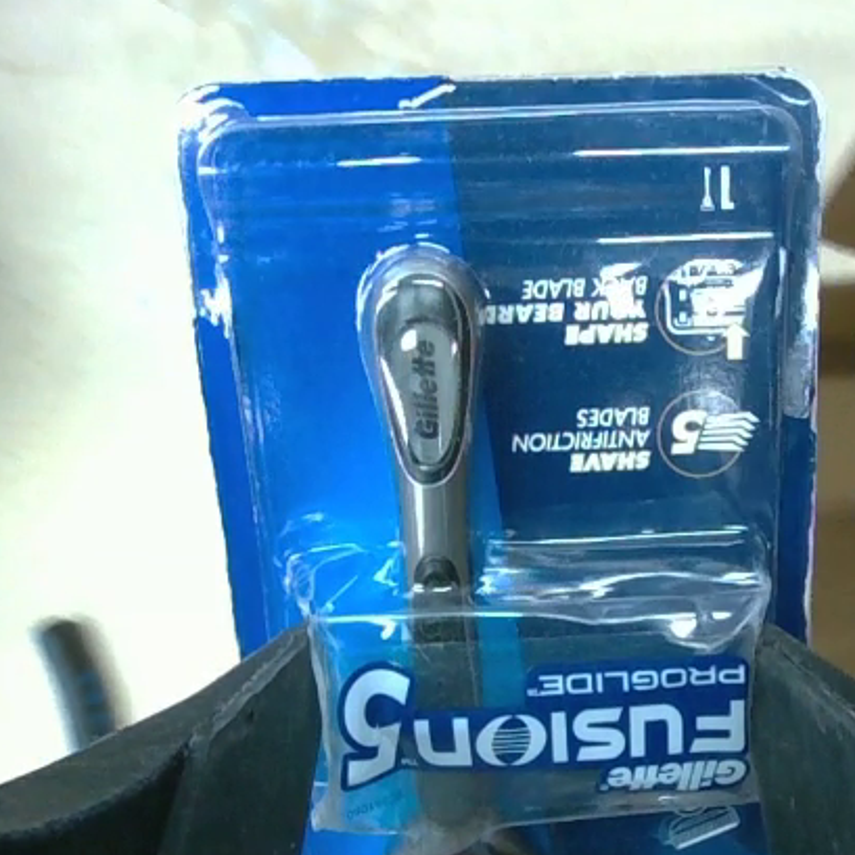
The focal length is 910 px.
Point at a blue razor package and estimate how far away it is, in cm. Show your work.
Pixel: (504, 256)
Endpoints: (224, 521), (812, 514)
Size in pixels = √((812 − 224)² + (521 − 514)²) = 588 px
Real size ≈ 9.6 cm
Depth = focal length × real size / size in pixels = 910 × 9.6 / 588 = 14.9 cm
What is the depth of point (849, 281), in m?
0.279
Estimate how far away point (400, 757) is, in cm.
14.8
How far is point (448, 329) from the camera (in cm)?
13.5
